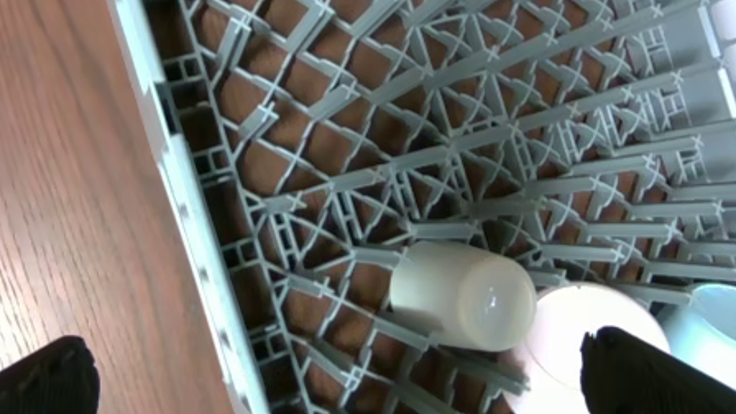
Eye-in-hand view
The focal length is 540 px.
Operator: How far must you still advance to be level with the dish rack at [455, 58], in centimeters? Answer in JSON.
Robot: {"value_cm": 37.0}
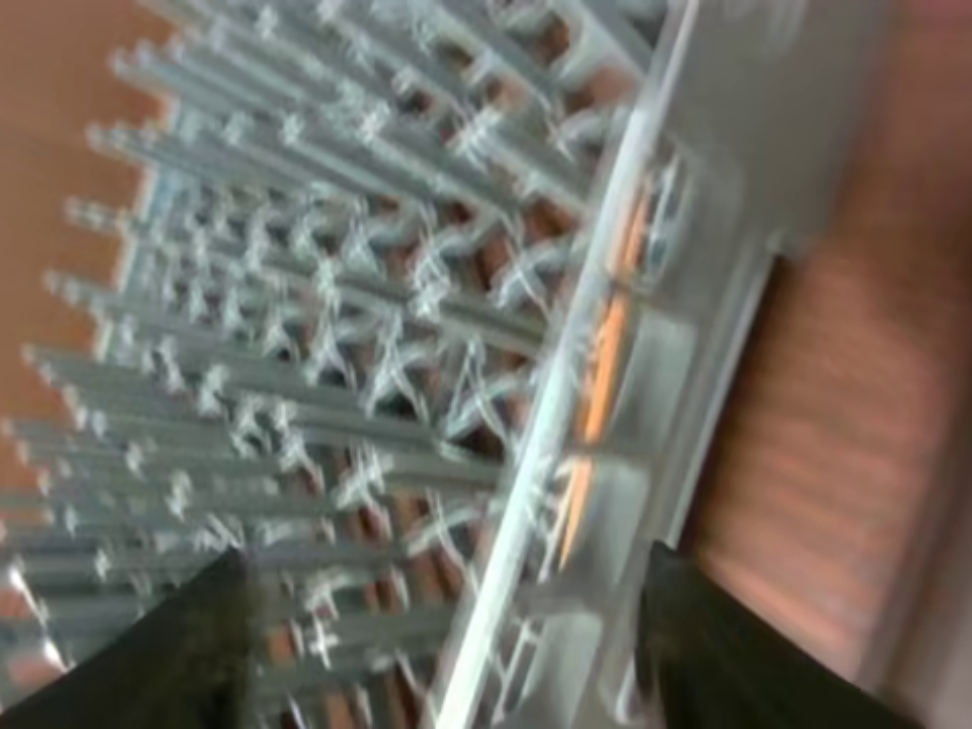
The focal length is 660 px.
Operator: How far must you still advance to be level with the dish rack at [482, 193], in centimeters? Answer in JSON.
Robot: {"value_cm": 21.8}
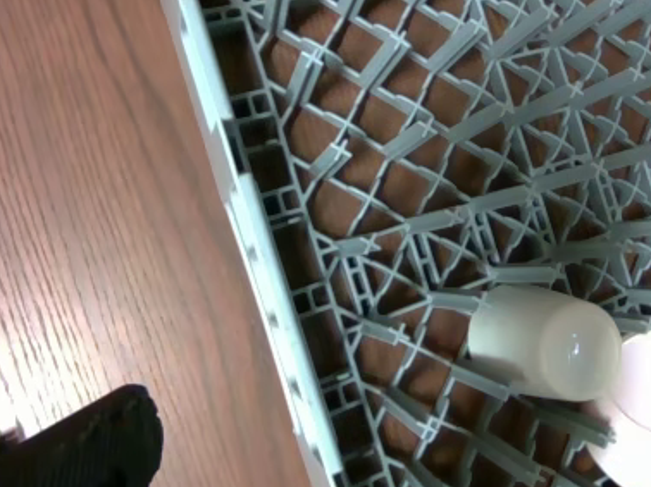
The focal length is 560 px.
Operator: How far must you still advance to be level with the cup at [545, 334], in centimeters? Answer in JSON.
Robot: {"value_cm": 19.1}
